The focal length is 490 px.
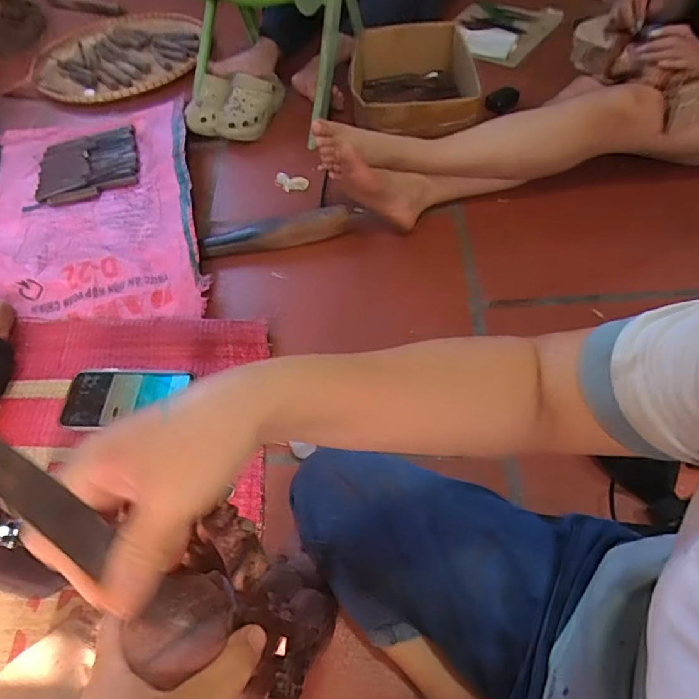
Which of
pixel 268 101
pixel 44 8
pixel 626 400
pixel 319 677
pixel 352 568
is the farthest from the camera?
pixel 44 8

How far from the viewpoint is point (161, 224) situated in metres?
0.94

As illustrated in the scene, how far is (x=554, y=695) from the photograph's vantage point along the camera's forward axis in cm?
35.6

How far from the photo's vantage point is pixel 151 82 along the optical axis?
4.141ft

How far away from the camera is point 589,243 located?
947 millimetres

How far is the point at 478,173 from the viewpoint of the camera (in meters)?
0.92

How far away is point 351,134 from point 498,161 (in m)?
0.29

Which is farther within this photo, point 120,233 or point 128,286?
point 120,233

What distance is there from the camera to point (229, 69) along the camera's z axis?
3.830 ft

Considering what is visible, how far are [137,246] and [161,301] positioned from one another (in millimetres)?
149

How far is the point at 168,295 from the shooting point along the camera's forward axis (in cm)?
85.9

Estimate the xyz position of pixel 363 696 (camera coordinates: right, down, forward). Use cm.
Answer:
(1.6, 39.2, 55.2)

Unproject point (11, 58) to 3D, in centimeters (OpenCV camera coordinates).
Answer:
(-96.7, -83.0, 139.2)

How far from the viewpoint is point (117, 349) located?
81.3 centimetres

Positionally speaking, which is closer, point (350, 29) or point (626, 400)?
point (626, 400)

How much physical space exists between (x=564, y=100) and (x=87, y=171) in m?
0.98

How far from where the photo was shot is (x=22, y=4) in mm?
1426

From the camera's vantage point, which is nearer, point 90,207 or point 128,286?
point 128,286

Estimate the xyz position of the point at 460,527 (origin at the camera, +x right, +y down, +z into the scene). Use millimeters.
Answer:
(110, 176, 484)

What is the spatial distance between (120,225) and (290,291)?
38.9cm

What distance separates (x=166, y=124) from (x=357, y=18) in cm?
48.7

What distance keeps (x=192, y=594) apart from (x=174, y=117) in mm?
1113

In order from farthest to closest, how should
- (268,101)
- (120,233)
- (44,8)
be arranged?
1. (44,8)
2. (268,101)
3. (120,233)
